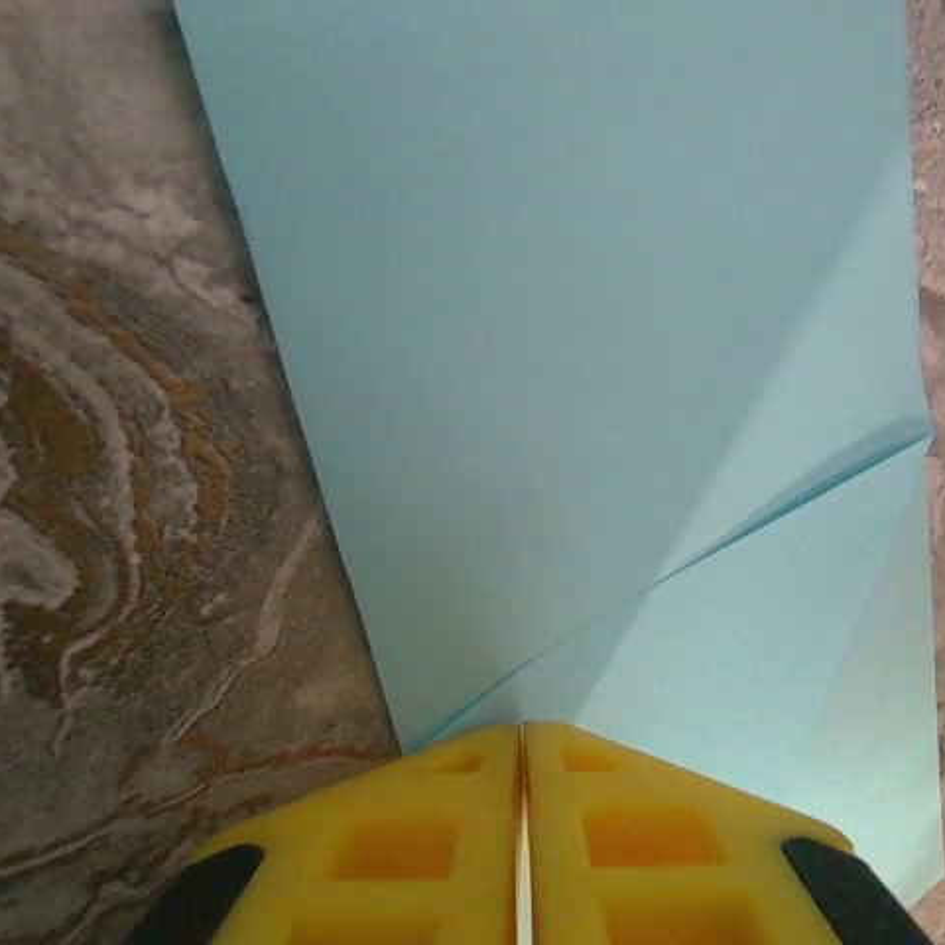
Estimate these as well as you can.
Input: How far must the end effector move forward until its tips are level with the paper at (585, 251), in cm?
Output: 2.1 cm.
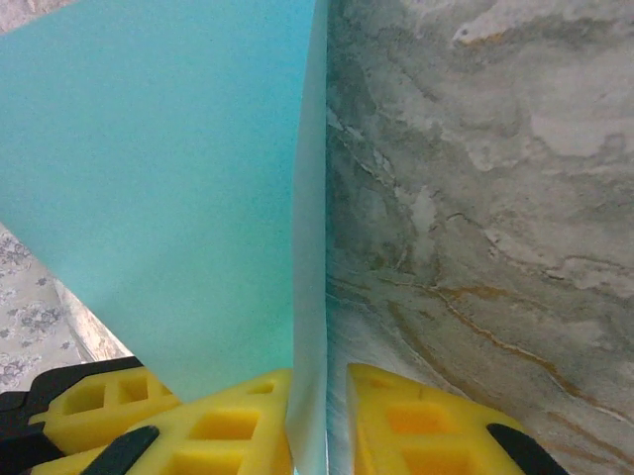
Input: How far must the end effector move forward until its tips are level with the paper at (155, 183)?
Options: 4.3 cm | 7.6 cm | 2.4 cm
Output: 2.4 cm
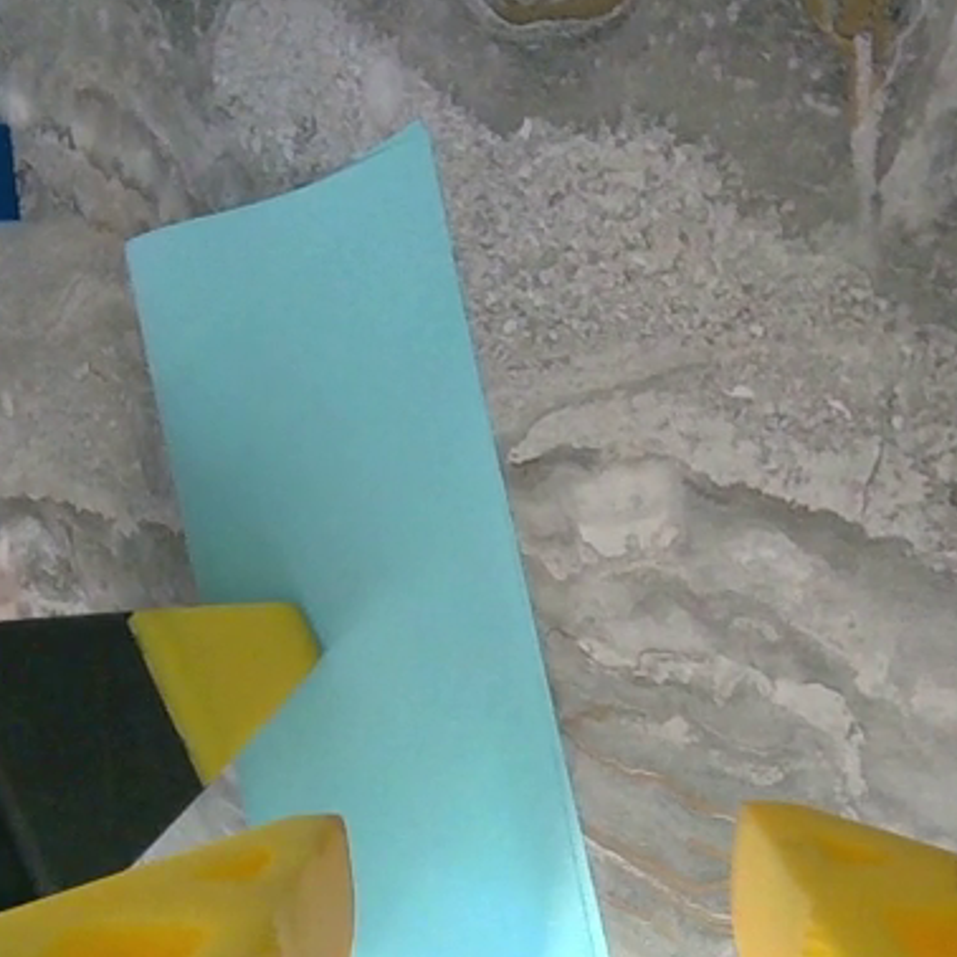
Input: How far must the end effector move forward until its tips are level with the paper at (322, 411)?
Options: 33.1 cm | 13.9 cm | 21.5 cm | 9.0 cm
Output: 13.9 cm
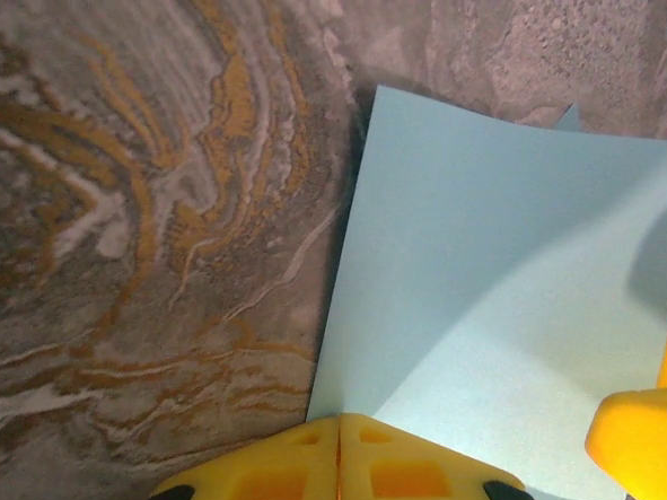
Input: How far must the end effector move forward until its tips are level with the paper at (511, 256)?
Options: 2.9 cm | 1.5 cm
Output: 2.9 cm
